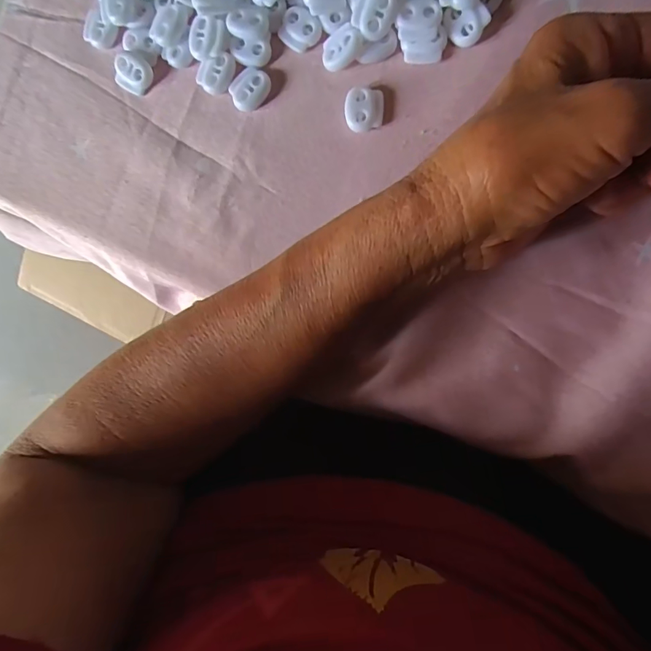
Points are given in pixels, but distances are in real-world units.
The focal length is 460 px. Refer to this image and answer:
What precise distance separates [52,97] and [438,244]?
0.241m

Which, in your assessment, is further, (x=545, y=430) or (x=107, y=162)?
(x=107, y=162)

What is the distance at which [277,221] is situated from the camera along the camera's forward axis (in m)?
0.244

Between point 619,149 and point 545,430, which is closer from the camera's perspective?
point 619,149

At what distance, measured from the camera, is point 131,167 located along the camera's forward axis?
0.256 metres

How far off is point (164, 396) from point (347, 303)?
0.295ft

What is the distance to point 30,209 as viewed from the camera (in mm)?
267

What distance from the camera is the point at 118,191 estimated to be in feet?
0.846

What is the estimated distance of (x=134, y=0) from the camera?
0.807 ft

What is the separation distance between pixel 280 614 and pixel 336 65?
241 mm

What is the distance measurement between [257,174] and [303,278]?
89mm

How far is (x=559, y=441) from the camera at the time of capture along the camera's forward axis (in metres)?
0.218

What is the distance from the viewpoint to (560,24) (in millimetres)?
164

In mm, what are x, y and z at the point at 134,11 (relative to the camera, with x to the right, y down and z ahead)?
(-102, -168, 248)

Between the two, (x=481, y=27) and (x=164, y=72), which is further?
(x=164, y=72)

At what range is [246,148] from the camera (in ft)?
0.805

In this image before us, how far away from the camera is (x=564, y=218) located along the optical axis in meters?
0.218

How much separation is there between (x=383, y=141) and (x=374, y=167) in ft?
0.044

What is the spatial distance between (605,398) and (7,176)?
34.1cm

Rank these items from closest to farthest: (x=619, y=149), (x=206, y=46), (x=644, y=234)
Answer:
(x=619, y=149), (x=644, y=234), (x=206, y=46)

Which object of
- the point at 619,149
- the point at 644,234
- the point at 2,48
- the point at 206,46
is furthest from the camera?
the point at 2,48

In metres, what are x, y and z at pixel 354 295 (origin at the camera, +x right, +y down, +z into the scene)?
(0.011, -0.012, 0.184)

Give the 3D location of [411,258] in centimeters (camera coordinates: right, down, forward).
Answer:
(3.3, -2.5, 17.5)
